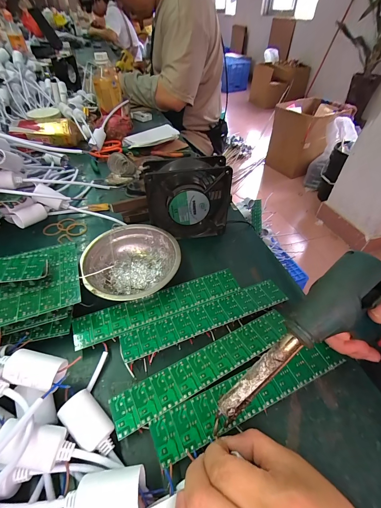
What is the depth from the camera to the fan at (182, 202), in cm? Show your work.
Opposite edges: (146, 198), (231, 198)
Physical span across the view ≈ 13.0 cm
Span in pixels = 231 - 146 = 85 px
Focal length ≈ 240 px
Distance from the camera = focal length · physical span / span in pixels = 240 · 13.0 / 85 = 36.7 cm
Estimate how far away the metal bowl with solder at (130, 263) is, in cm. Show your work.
Opposite edges: (79, 262), (180, 262)
Physical span across the view ≈ 13.8 cm
Span in pixels = 180 - 79 = 101 px
Distance from the camera = focal length · physical span / span in pixels = 240 · 13.8 / 101 = 32.8 cm
